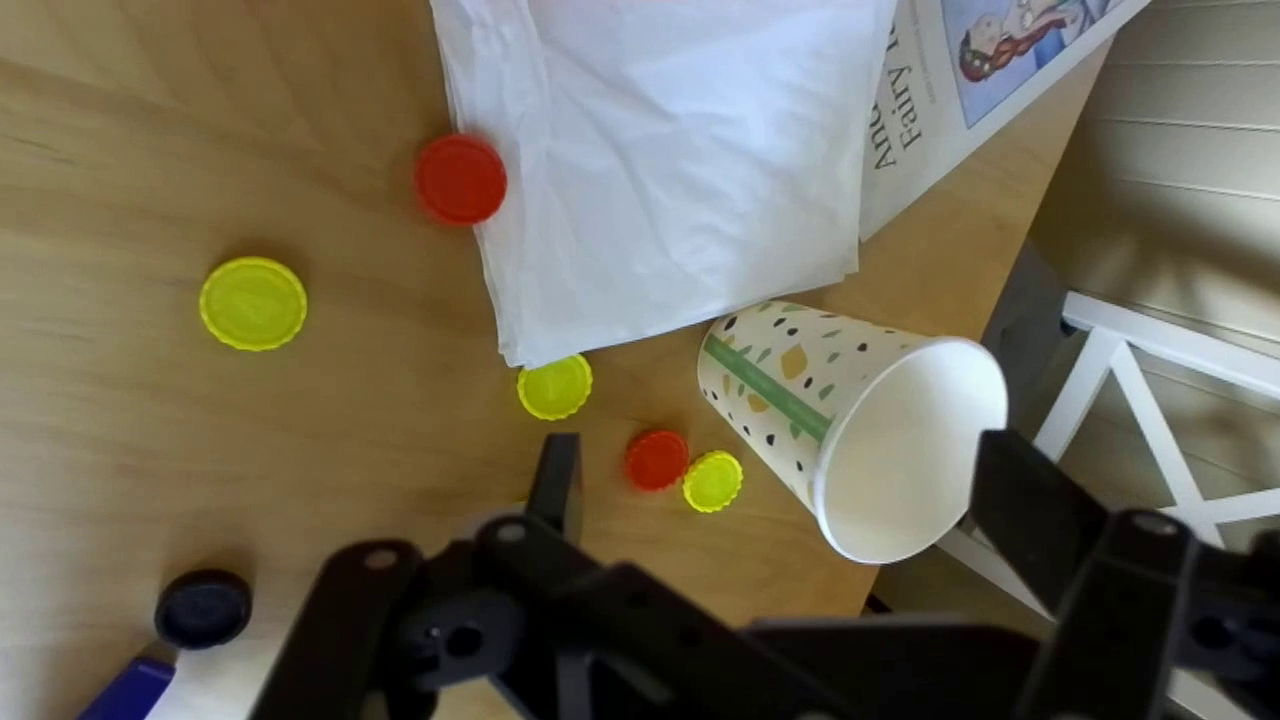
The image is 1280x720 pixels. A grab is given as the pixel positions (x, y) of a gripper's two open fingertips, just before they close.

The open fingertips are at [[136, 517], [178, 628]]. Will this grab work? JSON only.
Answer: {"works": false, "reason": "finger_hits_object"}

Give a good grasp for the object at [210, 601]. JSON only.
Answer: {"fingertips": [[118, 610], [284, 601]]}

